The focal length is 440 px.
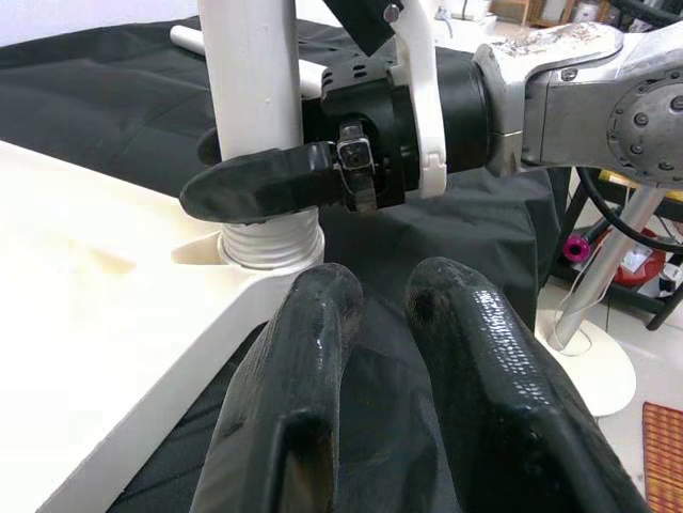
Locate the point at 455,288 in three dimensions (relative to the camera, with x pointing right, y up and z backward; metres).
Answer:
(0.019, -0.006, -0.077)

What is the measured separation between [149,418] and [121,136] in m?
0.269

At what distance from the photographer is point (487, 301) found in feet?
0.235

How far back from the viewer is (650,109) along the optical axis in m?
0.157

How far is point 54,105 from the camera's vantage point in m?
0.384

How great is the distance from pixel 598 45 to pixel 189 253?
0.644 ft

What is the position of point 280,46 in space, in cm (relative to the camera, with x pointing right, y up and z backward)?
(-2.5, 7.7, -15.7)

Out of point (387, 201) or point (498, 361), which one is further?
point (387, 201)

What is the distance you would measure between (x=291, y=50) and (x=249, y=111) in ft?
0.091

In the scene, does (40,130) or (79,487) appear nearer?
(79,487)

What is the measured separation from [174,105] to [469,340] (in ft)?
1.307

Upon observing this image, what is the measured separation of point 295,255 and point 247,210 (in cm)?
3.6

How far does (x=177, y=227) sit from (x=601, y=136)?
0.196 metres

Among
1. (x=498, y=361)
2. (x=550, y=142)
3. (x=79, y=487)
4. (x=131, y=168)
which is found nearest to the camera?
(x=498, y=361)

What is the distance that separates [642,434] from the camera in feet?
2.873

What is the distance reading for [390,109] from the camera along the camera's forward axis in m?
0.160

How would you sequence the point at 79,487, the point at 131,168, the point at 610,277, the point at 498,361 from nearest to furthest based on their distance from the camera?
1. the point at 498,361
2. the point at 79,487
3. the point at 131,168
4. the point at 610,277

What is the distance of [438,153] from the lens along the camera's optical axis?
0.533 feet

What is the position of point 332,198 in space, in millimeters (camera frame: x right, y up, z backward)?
(-6, 23, -170)

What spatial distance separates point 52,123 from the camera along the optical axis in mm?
357

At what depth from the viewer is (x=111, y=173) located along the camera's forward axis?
30.3cm

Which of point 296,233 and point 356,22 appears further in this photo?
point 296,233

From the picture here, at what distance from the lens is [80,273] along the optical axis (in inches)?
8.27
